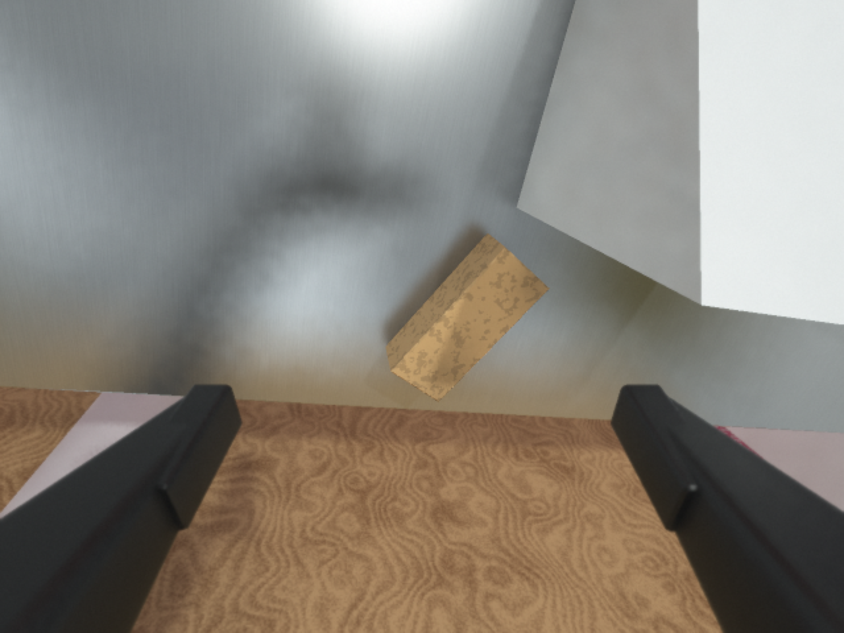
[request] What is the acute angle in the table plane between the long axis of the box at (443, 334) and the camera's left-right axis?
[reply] 48°
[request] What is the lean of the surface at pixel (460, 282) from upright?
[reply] 0°
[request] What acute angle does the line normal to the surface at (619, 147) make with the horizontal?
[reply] 0°
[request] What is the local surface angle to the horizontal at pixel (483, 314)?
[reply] 0°
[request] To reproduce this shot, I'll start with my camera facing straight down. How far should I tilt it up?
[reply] 28°
